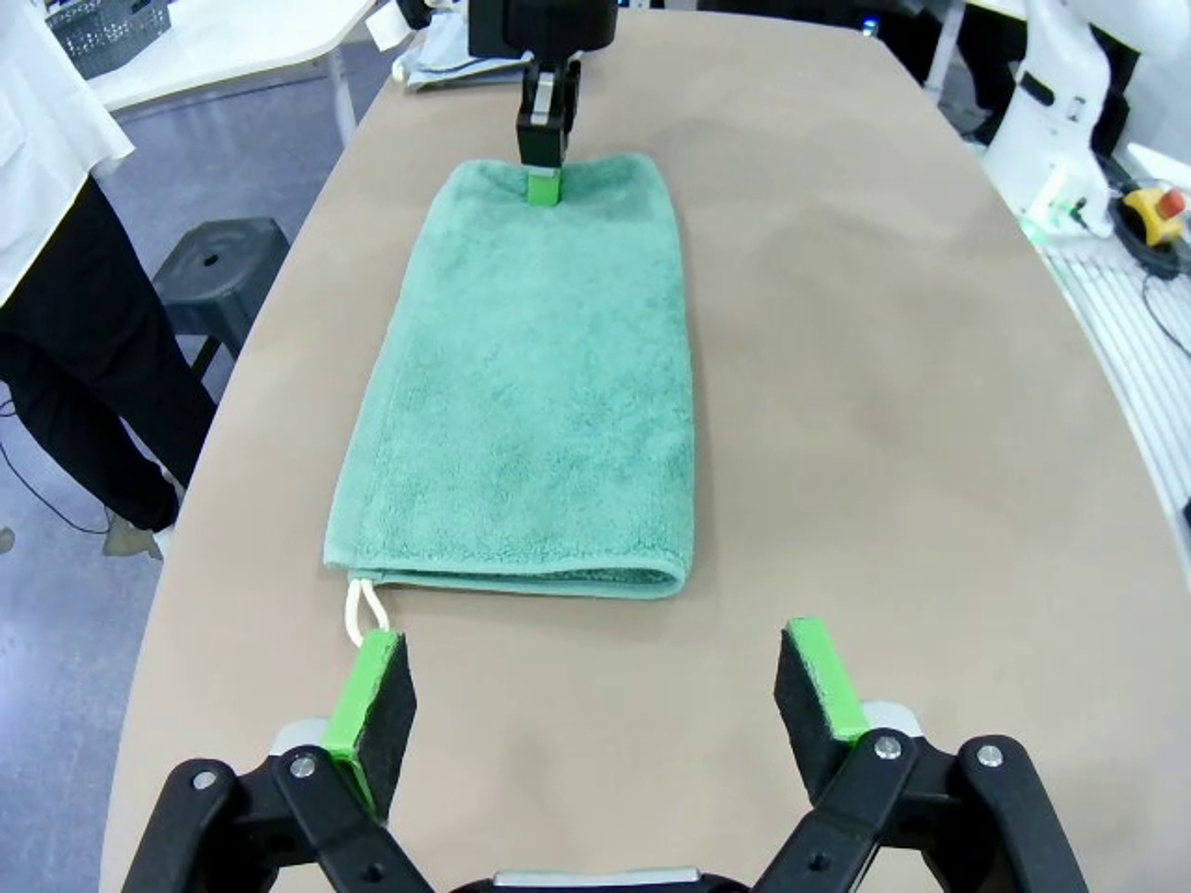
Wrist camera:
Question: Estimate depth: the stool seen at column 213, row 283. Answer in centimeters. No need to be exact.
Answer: 113

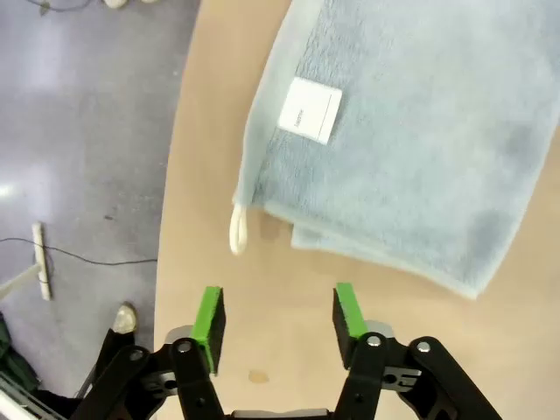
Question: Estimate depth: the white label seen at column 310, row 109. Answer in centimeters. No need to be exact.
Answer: 18

